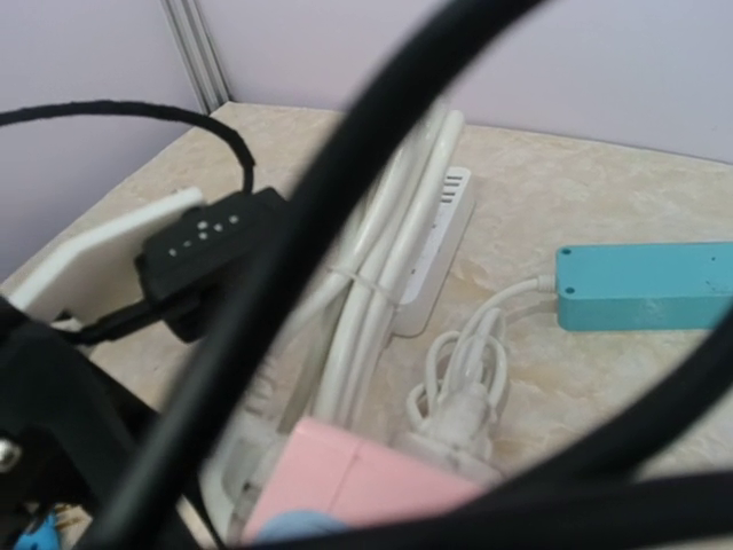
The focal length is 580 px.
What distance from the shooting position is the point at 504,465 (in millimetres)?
305

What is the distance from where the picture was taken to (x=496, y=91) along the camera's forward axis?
54.7 centimetres

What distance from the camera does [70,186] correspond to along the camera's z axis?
2.112 feet

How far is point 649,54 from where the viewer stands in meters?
0.438

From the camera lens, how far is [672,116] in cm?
45.9

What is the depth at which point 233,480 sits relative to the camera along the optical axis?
14.4 cm

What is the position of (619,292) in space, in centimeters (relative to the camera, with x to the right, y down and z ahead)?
(15.6, 1.0, 33.6)

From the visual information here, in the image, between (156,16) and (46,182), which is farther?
(156,16)

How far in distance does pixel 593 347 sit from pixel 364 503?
27.0 centimetres

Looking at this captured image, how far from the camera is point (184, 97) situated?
2.483 ft

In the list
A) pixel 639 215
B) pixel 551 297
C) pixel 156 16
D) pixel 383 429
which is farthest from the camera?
pixel 156 16

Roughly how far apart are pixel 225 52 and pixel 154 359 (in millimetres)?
465

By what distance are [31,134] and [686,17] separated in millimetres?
650

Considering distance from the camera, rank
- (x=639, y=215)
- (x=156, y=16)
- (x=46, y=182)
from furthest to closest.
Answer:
(x=156, y=16)
(x=46, y=182)
(x=639, y=215)

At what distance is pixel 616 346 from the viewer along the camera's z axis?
345 mm

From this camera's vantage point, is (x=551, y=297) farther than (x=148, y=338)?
No

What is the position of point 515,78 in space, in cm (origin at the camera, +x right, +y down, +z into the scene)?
(14.6, -18.6, 52.5)

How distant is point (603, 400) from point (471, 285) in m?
0.128

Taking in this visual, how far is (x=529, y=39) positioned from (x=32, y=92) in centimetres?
52.0

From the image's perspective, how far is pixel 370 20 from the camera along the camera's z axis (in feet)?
1.880

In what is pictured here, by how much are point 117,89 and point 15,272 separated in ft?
0.830

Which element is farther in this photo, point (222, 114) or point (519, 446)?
point (222, 114)

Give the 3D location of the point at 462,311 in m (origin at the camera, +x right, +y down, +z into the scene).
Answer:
(0.069, 0.024, 0.395)
